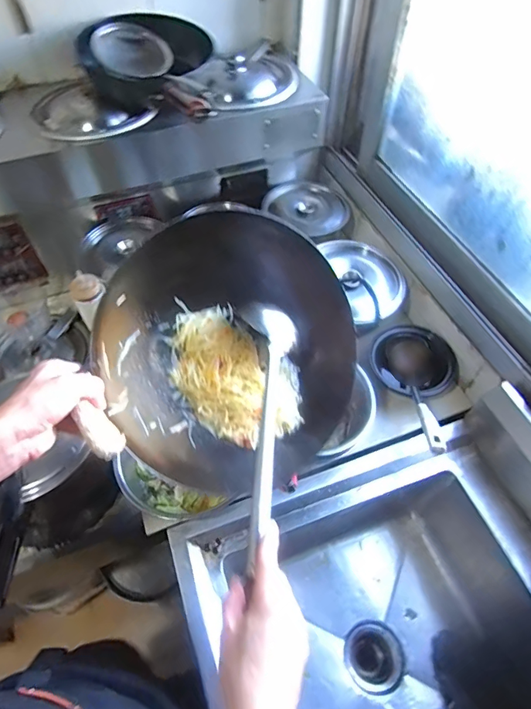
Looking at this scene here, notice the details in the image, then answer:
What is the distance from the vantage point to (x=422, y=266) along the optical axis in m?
1.01

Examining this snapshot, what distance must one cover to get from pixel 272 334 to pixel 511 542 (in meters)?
0.57

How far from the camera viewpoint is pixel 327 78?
42.52 inches

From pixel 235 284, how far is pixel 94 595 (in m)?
1.28

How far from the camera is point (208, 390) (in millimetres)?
656

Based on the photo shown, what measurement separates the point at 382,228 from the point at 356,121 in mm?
292

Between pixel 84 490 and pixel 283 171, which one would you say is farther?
pixel 283 171

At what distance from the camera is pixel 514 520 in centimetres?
78.9

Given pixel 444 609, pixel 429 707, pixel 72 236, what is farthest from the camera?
pixel 72 236

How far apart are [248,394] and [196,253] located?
22.6 cm

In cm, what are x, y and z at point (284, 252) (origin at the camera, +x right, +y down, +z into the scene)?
(2.9, -15.3, 65.1)

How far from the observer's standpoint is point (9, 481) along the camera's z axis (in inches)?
27.70

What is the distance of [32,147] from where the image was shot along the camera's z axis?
0.79 metres

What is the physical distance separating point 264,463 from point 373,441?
1.367 feet

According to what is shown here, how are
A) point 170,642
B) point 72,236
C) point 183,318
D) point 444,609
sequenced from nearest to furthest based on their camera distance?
point 183,318
point 444,609
point 72,236
point 170,642

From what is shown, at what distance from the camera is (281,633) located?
41.6 centimetres

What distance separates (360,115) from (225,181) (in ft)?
1.30

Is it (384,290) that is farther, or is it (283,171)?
(283,171)

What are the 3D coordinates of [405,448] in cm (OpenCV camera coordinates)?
(26.6, 17.7, 82.2)

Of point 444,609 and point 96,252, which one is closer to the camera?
point 444,609

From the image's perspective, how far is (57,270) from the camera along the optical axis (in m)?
1.14

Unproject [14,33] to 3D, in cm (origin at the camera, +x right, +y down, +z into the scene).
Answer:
(-54.2, -69.2, 93.8)

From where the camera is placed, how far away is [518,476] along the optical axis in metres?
0.79
